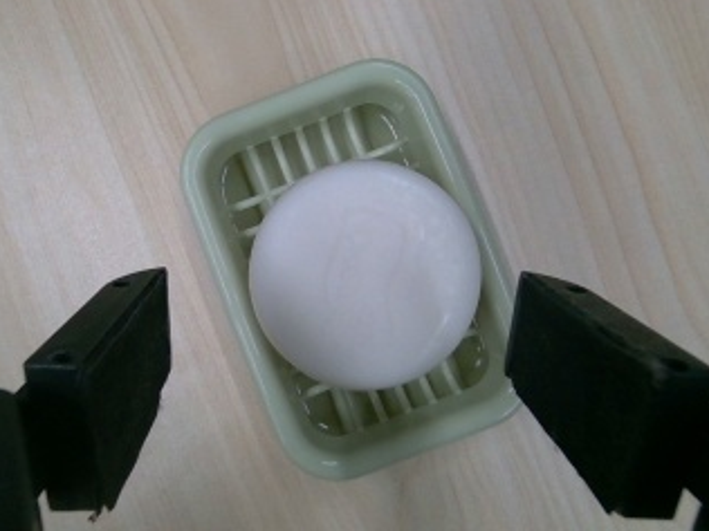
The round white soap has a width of 0.064 meters.
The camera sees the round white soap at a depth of 0.132 meters.
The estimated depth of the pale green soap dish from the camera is 0.158 meters.
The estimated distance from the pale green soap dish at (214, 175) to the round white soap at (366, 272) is 0.060 meters.
